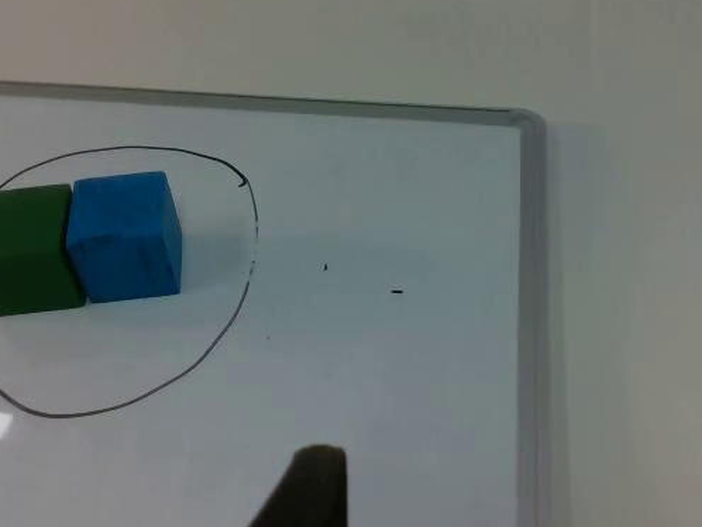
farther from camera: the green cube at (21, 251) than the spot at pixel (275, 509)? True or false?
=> True.
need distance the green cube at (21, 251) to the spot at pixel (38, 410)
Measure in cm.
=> 8.0 cm.
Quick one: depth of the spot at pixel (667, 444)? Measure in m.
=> 0.407 m.
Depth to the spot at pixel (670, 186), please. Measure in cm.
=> 52.4 cm.
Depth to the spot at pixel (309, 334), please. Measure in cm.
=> 45.9 cm.
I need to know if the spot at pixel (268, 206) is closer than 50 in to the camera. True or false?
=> True.
